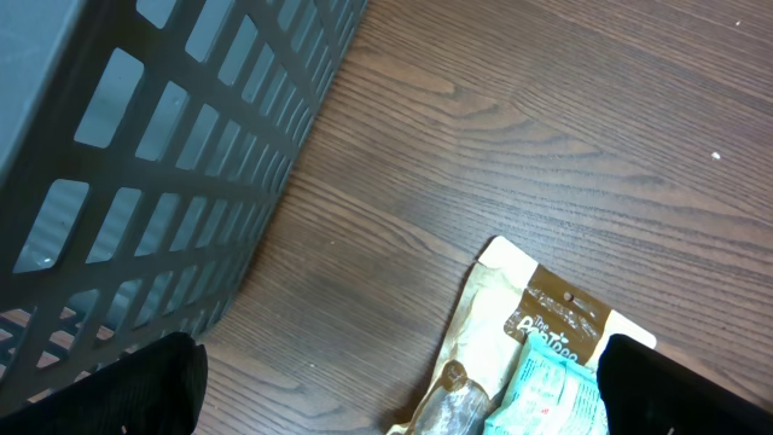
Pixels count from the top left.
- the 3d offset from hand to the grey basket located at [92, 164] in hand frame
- 8.5 cm to the left, 3.7 cm up, 3.7 cm forward.
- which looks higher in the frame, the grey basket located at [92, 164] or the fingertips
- The grey basket located at [92, 164].
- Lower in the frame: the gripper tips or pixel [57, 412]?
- Pixel [57, 412].
